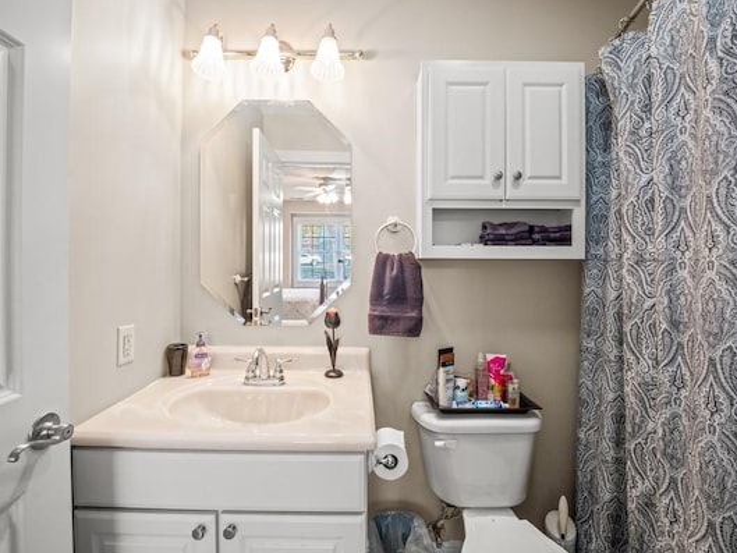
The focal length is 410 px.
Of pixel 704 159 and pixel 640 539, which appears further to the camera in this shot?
pixel 640 539

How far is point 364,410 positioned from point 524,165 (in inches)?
38.2

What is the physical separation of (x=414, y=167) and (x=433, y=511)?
1.33 meters

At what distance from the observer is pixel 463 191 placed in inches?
56.0

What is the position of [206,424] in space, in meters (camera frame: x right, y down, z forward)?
(-0.41, 0.38, 1.05)

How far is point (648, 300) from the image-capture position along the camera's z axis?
1223mm

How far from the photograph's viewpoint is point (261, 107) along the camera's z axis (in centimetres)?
157

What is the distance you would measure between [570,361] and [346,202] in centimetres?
107

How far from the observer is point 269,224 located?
1554mm

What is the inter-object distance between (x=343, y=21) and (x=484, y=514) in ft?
6.13

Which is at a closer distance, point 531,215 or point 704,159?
point 704,159

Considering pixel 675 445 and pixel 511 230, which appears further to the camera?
pixel 511 230

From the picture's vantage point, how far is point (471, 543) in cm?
129

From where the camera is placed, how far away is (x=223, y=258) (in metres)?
1.57

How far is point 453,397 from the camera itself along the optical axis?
1.47 m

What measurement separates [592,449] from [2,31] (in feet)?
6.23

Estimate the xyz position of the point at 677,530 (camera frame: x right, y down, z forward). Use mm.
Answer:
(786, 645, 1084)

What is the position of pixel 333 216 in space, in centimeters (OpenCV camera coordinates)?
(-14, -23, 158)

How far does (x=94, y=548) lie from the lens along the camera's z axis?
0.95m

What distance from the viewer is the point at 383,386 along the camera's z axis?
161 cm

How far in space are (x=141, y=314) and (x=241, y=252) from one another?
41 cm

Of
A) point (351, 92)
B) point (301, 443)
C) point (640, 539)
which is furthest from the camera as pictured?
point (351, 92)

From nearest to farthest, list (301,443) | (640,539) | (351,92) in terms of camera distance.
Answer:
1. (301,443)
2. (640,539)
3. (351,92)
